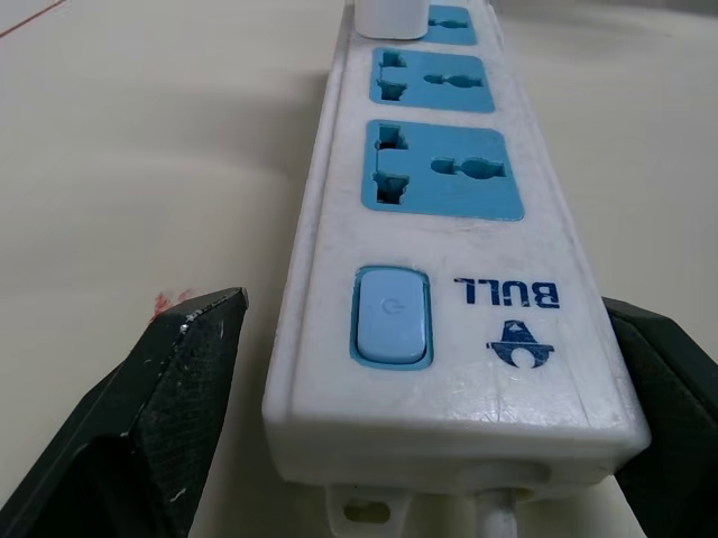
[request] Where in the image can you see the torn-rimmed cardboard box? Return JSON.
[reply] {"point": null}
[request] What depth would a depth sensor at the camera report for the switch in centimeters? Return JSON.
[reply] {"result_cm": 7.1}
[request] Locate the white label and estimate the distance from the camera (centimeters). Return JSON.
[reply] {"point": null, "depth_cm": null}
